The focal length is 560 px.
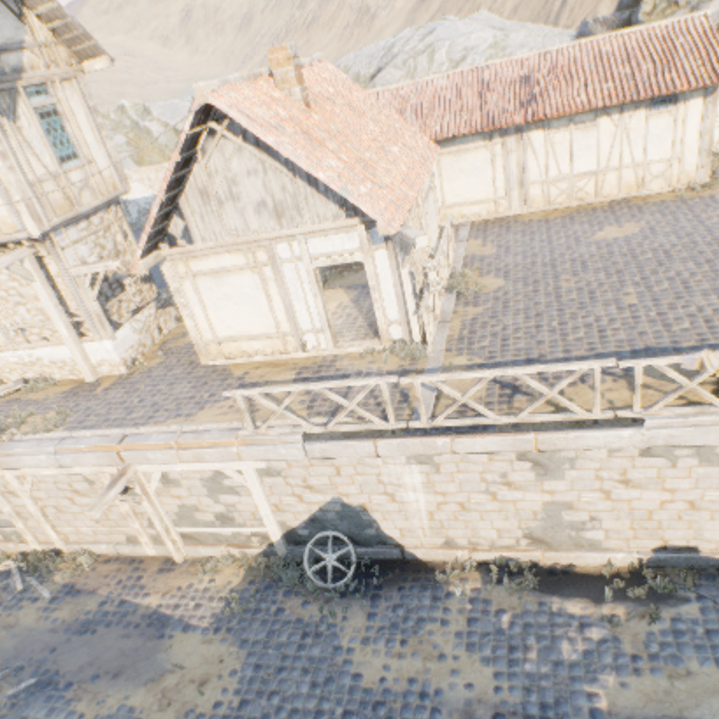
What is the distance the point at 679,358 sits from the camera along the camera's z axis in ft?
27.8

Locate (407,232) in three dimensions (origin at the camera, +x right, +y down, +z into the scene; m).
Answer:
(0.94, -2.38, 11.15)

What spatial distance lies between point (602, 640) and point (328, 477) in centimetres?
578

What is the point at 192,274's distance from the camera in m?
13.7

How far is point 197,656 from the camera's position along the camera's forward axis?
10.7 meters

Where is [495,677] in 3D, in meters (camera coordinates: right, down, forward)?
(2.34, 5.48, 9.06)

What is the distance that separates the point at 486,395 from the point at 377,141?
7.40 m

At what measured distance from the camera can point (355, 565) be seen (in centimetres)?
1149

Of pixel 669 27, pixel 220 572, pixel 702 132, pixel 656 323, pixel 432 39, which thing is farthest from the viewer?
pixel 432 39

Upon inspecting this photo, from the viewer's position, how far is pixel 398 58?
1243 inches

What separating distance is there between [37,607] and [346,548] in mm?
7774

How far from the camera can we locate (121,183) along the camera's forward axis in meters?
16.6

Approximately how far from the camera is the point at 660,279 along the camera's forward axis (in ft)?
44.5

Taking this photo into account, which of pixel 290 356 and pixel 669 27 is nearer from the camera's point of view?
pixel 290 356

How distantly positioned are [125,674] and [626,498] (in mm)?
10319

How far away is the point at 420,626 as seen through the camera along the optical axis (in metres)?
10.3

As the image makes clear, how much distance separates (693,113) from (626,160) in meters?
2.08

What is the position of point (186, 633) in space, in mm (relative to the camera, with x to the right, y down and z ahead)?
(-3644, 5815, 11293)

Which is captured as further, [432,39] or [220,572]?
[432,39]

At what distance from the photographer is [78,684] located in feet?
35.3

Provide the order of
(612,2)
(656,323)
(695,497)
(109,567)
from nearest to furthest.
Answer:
(695,497)
(656,323)
(109,567)
(612,2)

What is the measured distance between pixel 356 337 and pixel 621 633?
873 cm

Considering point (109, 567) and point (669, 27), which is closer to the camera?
point (109, 567)
